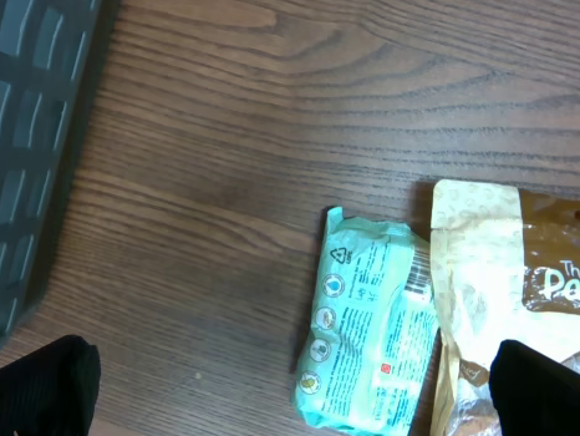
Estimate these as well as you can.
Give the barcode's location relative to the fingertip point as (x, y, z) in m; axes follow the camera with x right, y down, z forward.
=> (0.074, 0.003, 0.131)
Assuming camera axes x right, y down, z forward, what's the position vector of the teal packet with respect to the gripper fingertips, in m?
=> (0.044, 0.043, 0.131)
